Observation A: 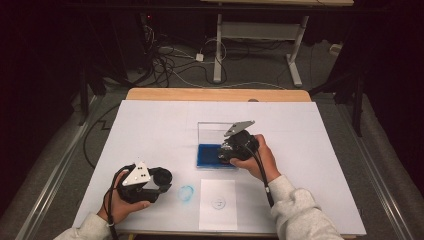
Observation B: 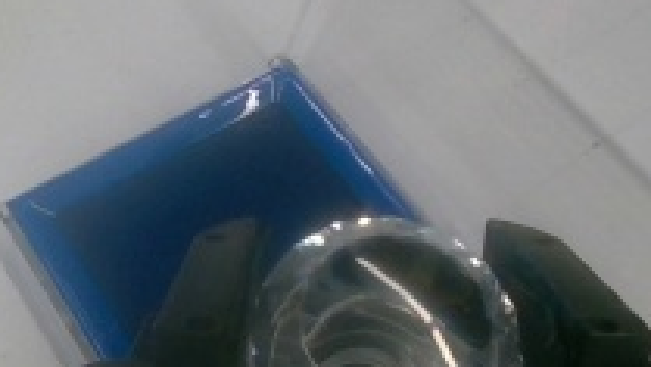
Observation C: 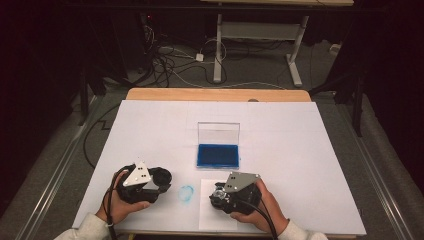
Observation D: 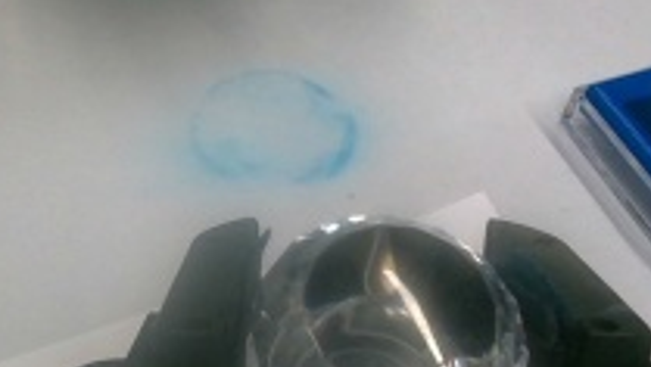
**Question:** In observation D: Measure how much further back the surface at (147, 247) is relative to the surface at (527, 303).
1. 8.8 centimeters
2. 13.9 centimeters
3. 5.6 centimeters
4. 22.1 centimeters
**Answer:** 1

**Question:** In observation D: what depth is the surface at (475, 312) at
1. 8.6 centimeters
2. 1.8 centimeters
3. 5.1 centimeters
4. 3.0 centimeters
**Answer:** 1

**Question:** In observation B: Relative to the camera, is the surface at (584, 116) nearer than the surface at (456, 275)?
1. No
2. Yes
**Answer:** 1

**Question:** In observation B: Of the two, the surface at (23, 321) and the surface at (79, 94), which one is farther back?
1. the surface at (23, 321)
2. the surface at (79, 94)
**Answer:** 2

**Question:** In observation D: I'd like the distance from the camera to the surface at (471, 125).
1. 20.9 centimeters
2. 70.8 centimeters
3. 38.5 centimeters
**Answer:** 1

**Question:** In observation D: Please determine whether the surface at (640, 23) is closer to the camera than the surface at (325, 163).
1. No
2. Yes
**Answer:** 1

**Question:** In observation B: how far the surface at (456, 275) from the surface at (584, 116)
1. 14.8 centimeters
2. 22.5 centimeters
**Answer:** 1

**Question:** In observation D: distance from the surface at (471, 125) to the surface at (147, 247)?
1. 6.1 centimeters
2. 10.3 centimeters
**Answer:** 2

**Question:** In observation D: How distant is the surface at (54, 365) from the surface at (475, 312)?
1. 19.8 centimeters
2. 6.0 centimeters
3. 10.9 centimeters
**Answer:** 3

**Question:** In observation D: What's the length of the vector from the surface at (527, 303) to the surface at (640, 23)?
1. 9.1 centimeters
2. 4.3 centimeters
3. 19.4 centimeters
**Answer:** 3

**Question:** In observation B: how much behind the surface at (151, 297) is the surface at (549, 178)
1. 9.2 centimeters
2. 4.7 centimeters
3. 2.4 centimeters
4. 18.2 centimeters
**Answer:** 2

